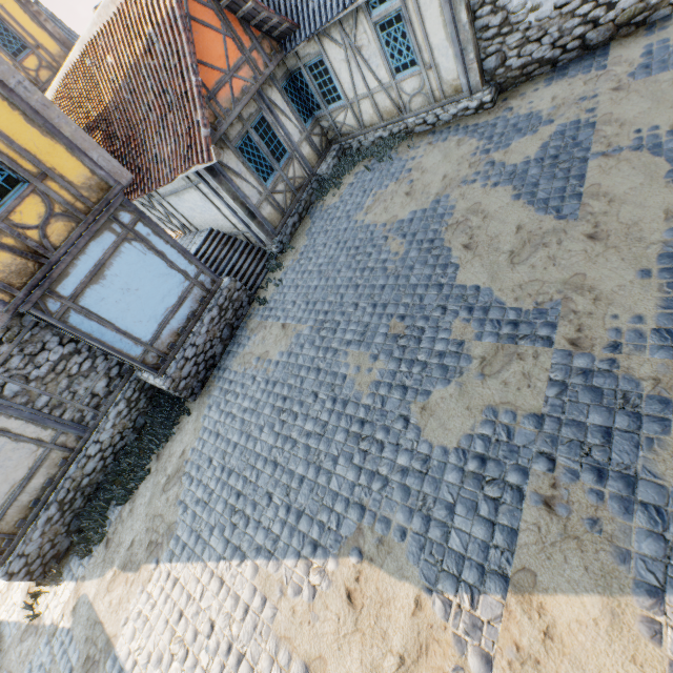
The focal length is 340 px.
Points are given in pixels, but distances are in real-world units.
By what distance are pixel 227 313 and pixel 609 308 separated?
321 inches

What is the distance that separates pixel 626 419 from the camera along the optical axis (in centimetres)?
401

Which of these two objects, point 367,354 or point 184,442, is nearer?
point 367,354

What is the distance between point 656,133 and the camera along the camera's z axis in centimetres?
583

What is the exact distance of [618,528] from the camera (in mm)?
3566

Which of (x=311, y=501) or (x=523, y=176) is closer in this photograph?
(x=311, y=501)

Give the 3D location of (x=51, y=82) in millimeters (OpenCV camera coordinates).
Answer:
(-12634, -11238, 14891)

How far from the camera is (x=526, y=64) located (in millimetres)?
8266

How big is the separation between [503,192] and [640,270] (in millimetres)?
3104

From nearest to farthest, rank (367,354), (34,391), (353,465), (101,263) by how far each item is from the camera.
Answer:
(353,465)
(367,354)
(101,263)
(34,391)

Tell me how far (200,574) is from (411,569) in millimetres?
3917

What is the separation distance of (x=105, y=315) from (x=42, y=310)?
41.0 inches

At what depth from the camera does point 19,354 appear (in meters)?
7.41

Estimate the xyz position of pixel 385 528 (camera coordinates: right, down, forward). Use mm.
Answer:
(691, 2713, 4758)

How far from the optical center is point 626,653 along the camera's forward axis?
3.12 meters

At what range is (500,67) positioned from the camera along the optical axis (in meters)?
8.40

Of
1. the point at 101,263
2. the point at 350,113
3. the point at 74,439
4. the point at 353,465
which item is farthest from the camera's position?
the point at 350,113

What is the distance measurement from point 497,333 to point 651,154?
4.07 meters

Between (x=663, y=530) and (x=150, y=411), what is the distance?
34.2 feet

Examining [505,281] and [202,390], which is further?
[202,390]

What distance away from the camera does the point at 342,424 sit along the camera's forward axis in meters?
6.04

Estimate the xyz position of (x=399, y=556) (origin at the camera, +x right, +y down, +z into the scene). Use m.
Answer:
(0.83, 2.94, 4.49)

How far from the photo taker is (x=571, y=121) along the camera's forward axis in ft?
23.0
